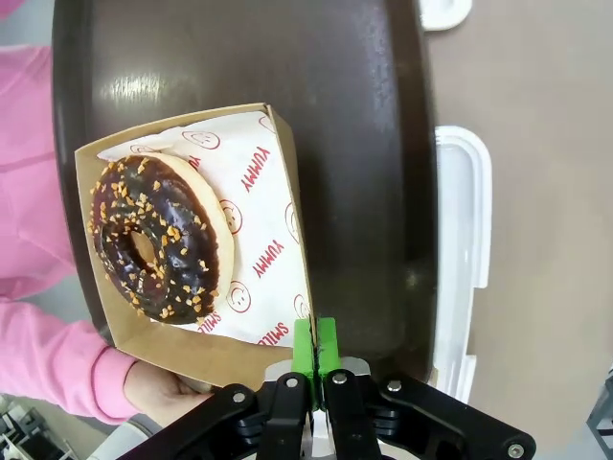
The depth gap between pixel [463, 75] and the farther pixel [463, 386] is 7.7 cm.
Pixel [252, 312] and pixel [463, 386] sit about 36.5 cm from each other.
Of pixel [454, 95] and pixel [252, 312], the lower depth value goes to pixel [252, 312].
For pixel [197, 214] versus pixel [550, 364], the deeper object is pixel [550, 364].
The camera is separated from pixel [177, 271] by 14.8 cm.
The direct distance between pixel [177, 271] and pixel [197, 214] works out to 2.8 cm.
